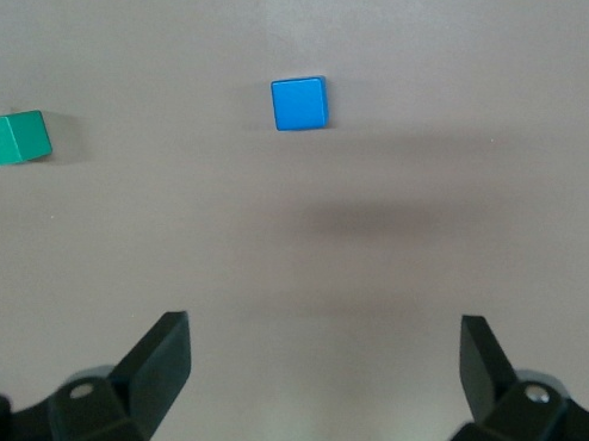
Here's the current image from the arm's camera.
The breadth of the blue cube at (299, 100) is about 5.5 cm.
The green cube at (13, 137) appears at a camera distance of 47.1 cm.
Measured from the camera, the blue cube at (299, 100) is 46.0 cm away.
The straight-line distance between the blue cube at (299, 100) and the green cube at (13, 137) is 30.0 cm.
